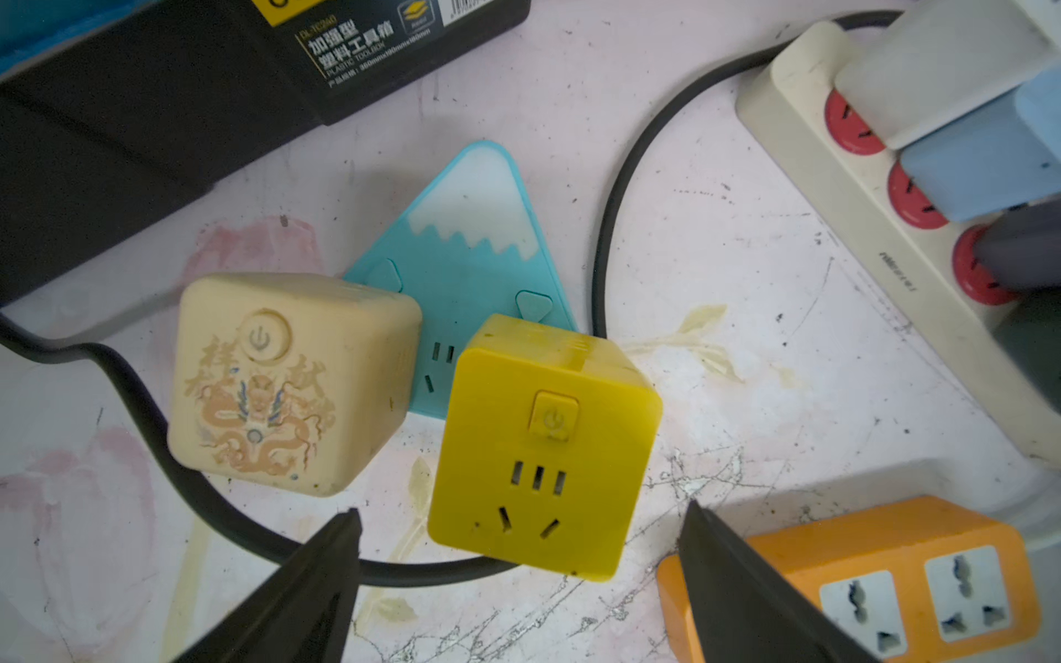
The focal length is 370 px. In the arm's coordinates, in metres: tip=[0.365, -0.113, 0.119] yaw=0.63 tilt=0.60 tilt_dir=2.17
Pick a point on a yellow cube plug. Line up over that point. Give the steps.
Yellow cube plug: at (545, 448)
Going straight down, the gripper lands at: (522, 514)
Offset right in the picture ≈ 0.006 m
Offset up in the picture ≈ 0.019 m
Picture right, in the arm's axes = (cos(yaw), sin(yaw)) = (cos(0.63), sin(0.63)) = (0.808, 0.589)
Picture up, in the arm's axes = (-sin(yaw), cos(yaw)) = (-0.589, 0.808)
Move = offset right × picture right + offset up × picture up = 0.006 × (0.808, 0.589) + 0.019 × (-0.589, 0.808) = (-0.006, 0.019) m
Target = tip + move = (0.365, -0.113) + (-0.006, 0.019) = (0.359, -0.094) m
Distance to move = √((-0.006)² + 0.019²) = 0.01992 m
Lined up before the move (within 0.02 m)? 0.01992 < 0.02, so yes
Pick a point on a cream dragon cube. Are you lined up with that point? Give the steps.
Cream dragon cube: at (288, 384)
Going straight down, the gripper lands at: (522, 514)
Offset right in the picture ≈ -0.067 m
Offset up in the picture ≈ 0.035 m
Picture right, in the arm's axes = (cos(yaw), sin(yaw)) = (cos(0.63), sin(0.63)) = (0.808, 0.589)
Picture up, in the arm's axes = (-sin(yaw), cos(yaw)) = (-0.589, 0.808)
Move = offset right × picture right + offset up × picture up = -0.067 × (0.808, 0.589) + 0.035 × (-0.589, 0.808) = (-0.075, -0.011) m
Target = tip + move = (0.365, -0.113) + (-0.075, -0.011) = (0.290, -0.124) m
Distance to move = √((-0.075)² + (-0.011)²) = 0.076 m
Lined up (within 0.02 m)? 0.076 ≥ 0.02, so no
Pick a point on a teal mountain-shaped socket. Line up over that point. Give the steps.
Teal mountain-shaped socket: at (476, 229)
Going straight down, the gripper lands at: (522, 514)
Offset right in the picture ≈ -0.018 m
Offset up in the picture ≈ 0.095 m
Picture right, in the arm's axes = (cos(yaw), sin(yaw)) = (cos(0.63), sin(0.63)) = (0.808, 0.589)
Picture up, in the arm's axes = (-sin(yaw), cos(yaw)) = (-0.589, 0.808)
Move = offset right × picture right + offset up × picture up = -0.018 × (0.808, 0.589) + 0.095 × (-0.589, 0.808) = (-0.070, 0.066) m
Target = tip + move = (0.365, -0.113) + (-0.070, 0.066) = (0.295, -0.047) m
Distance to move = √((-0.070)² + 0.066²) = 0.096 m
Lined up before the move (within 0.02 m)? 0.096 ≥ 0.02, so no
